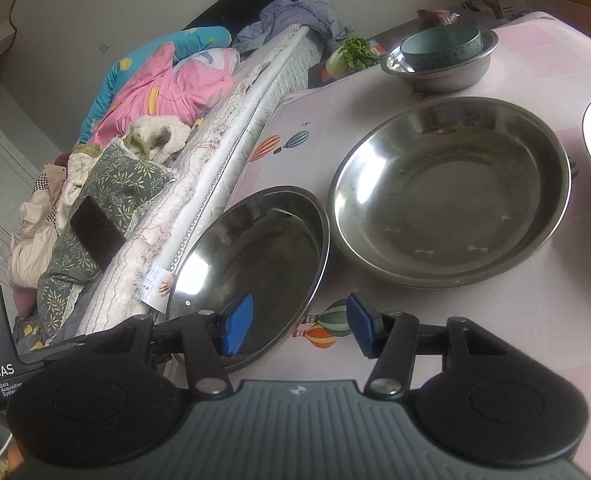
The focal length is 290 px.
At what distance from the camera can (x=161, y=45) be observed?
734 mm

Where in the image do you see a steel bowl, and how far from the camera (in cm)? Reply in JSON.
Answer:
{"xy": [445, 77], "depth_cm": 27.0}

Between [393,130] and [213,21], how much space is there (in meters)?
1.898

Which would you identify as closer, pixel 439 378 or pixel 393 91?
pixel 439 378

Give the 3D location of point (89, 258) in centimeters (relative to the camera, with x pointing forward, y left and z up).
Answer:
(48.1, 40.4, -4.0)

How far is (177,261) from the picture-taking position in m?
0.466

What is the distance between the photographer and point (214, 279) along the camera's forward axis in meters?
0.325

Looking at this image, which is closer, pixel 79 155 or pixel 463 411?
pixel 463 411

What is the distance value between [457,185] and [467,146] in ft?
0.159

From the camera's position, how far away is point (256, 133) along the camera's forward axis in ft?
2.379

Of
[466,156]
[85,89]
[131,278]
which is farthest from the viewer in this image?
[85,89]

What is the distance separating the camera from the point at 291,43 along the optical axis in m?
1.016

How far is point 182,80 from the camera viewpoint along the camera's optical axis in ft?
2.720

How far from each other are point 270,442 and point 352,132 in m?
0.373

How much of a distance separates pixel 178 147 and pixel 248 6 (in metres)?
1.451

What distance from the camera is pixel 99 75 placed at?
1.882 m

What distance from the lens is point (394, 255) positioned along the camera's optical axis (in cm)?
21.7

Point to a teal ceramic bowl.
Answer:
[441, 47]

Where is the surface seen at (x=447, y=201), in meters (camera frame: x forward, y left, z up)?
(0.218, -0.124, 0.031)
